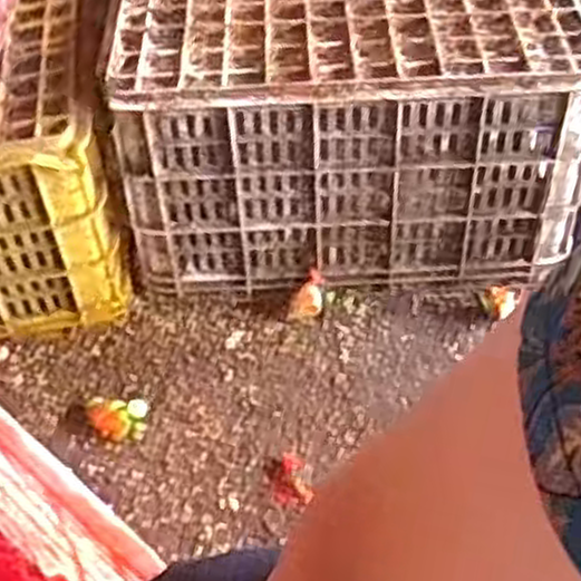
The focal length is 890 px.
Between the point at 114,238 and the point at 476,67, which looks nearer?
the point at 476,67

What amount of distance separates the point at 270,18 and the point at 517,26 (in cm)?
26.0

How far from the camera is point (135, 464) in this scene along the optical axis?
92.4 cm

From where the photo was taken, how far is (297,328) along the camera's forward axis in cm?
102.3

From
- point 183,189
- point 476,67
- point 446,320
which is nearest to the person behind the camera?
point 476,67

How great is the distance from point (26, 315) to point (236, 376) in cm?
24.7

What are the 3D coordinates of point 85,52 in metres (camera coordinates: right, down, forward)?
(-0.219, -0.253, 0.931)

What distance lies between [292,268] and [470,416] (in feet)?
2.470

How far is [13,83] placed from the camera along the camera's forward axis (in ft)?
2.963

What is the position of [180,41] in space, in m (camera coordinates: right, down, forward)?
(-0.116, -0.260, 0.911)

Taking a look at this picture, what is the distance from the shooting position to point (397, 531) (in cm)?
29.6

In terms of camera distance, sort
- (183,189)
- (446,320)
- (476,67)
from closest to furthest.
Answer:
(476,67), (183,189), (446,320)

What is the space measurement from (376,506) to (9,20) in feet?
2.783

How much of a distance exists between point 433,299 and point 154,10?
1.489 feet

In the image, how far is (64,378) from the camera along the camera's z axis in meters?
1.002

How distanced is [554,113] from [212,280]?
1.394ft

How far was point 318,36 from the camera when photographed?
35.35 inches

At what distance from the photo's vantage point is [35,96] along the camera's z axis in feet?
2.907

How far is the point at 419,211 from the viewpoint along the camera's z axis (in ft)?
3.184

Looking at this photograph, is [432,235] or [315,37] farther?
[432,235]

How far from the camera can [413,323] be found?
102.2 centimetres

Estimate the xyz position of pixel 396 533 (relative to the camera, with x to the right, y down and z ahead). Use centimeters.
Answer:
(3.4, 7.8, 29.6)

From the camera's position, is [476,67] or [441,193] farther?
[441,193]
